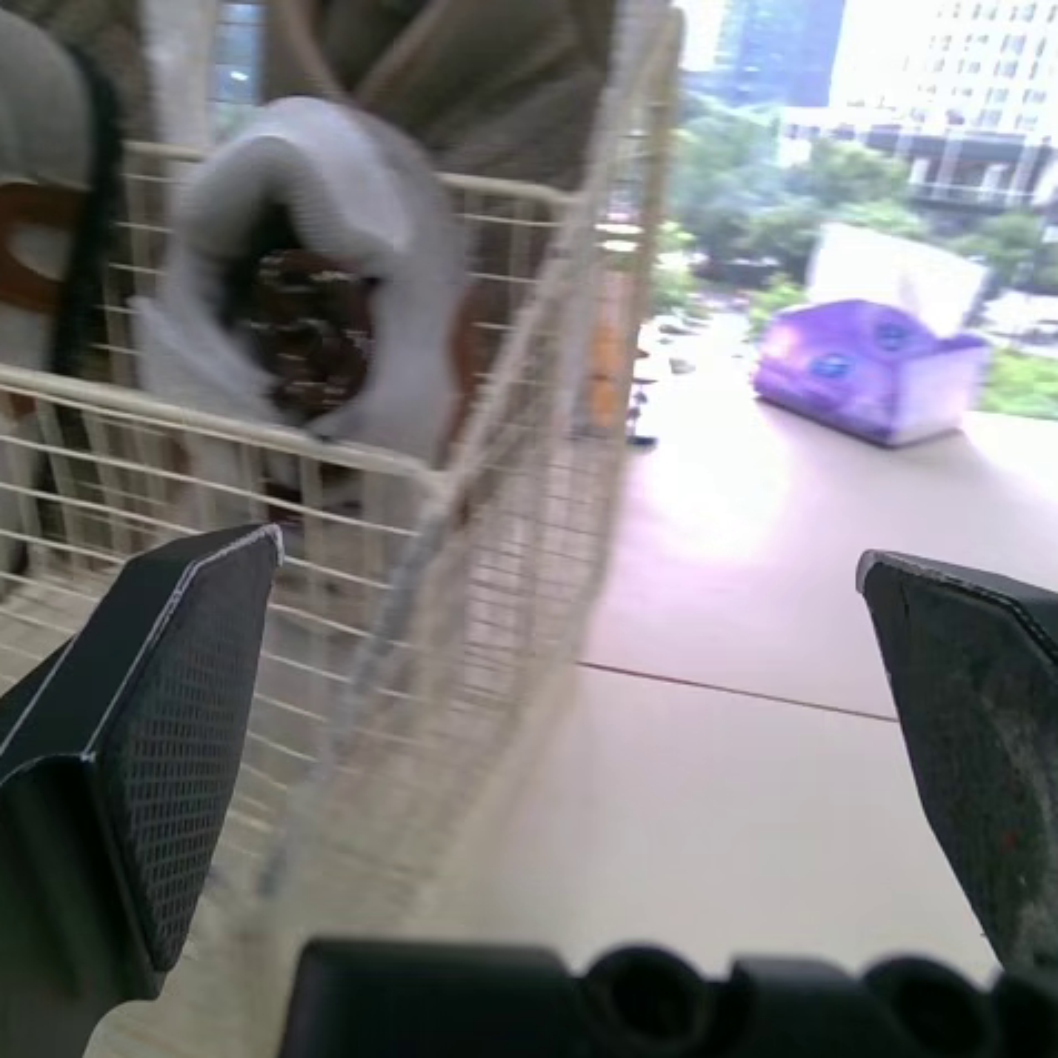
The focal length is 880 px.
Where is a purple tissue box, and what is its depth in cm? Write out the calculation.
Location: (861, 367)
Opposite edges: (765, 333), (973, 405)
Apparent size = √((973 - 765)² + (405 - 333)²) = 220 px
Physical size ≈ 15.7 cm
Depth = focal length · physical size / apparent size = 880 · 15.7 / 220 = 62.8 cm
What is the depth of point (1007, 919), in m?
0.072
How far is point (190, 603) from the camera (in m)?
0.074
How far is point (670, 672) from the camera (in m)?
0.293
